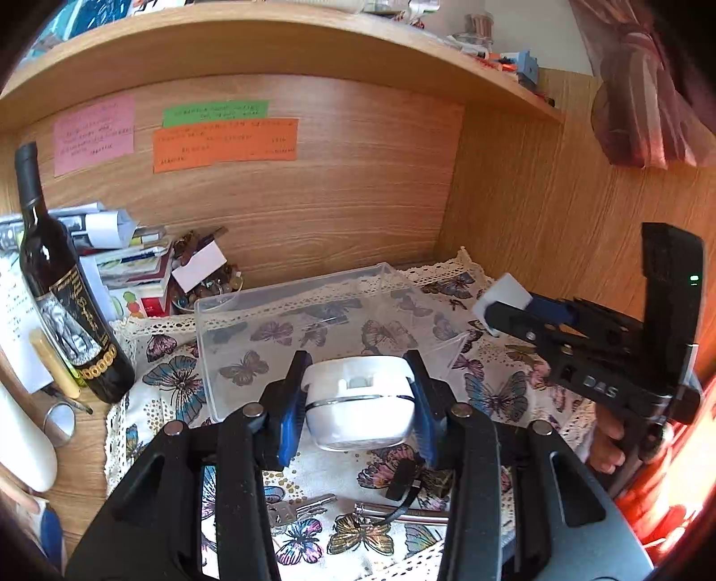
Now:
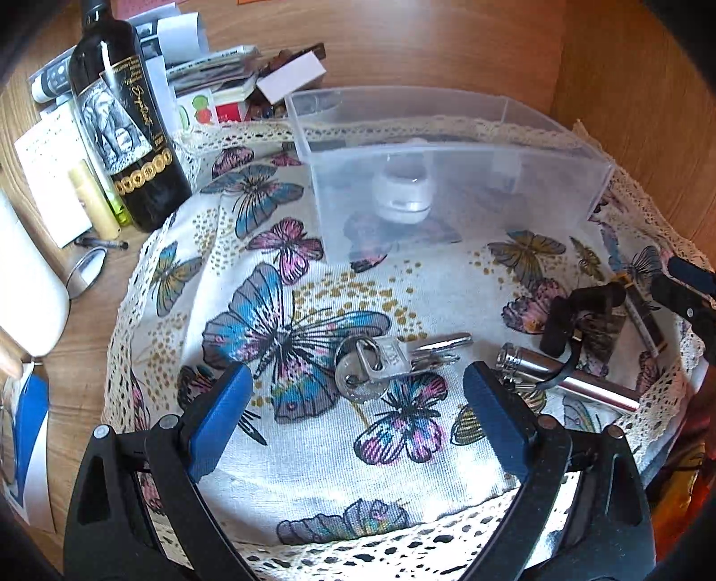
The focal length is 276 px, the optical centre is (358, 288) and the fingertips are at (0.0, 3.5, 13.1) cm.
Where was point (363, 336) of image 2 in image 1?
[269, 501]
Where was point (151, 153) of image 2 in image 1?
[102, 352]
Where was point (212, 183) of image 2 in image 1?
[150, 373]
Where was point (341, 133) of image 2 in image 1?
[243, 317]
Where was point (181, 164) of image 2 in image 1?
[121, 347]
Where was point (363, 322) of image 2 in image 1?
[268, 492]
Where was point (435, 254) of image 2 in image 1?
[309, 447]
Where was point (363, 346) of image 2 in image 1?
[269, 509]
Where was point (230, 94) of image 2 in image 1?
[151, 290]
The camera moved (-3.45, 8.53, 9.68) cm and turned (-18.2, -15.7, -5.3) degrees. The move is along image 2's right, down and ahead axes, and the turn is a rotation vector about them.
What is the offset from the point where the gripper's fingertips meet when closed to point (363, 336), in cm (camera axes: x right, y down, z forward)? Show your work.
Match in image 1: (269, 501)
Lens distortion: too large to triangulate
Estimated depth ≈ 13.6 cm
Right of the camera = (x - centre x) × depth / focal length = (363 - 358) × 13.6 / 276 = 0.2 cm
Down from the camera = (y - centre y) × depth / focal length = (336 - 288) × 13.6 / 276 = 2.4 cm
From the fingertips = (right, down, depth) - fingertips = (0.2, 2.4, 13.6) - (0.0, 3.5, 13.1) = (0.2, -1.1, 0.5) cm
Between the fingers? maybe
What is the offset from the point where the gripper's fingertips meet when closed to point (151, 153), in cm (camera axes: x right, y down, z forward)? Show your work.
Match in image 1: (102, 352)
Lens distortion: too large to triangulate
Estimated depth ≈ 15.9 cm
Right of the camera ≈ -17.1 cm
Down from the camera ≈ -11.2 cm
From the fingertips = (right, down, depth) - fingertips = (-17.1, -11.2, 15.9) - (0.0, 3.5, 13.1) = (-17.1, -14.7, 2.8) cm
Between the fingers? no
